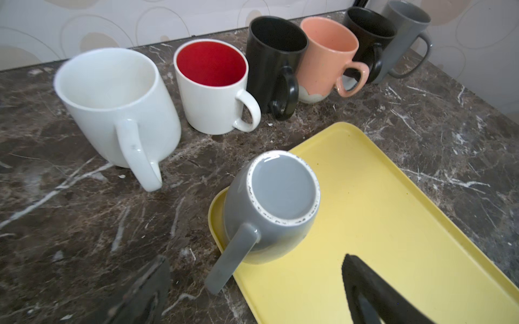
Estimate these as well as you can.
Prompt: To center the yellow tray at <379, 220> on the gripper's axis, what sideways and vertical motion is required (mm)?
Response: The alignment correction needed for the yellow tray at <379, 220> in the gripper's own frame is 162 mm right and 83 mm down.

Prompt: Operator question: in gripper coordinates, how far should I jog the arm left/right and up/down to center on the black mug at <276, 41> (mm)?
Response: To center the black mug at <276, 41> on the tool axis, the gripper moves 33 mm right and 118 mm up.

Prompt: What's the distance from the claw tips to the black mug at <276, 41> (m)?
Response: The fingertips are 0.287 m from the black mug at <276, 41>.

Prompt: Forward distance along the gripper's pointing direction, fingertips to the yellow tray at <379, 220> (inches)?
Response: 4.6 in forward.

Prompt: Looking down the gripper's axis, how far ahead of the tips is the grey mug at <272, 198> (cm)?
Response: Approximately 3.6 cm.

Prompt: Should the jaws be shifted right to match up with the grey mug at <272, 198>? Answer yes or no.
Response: Yes.

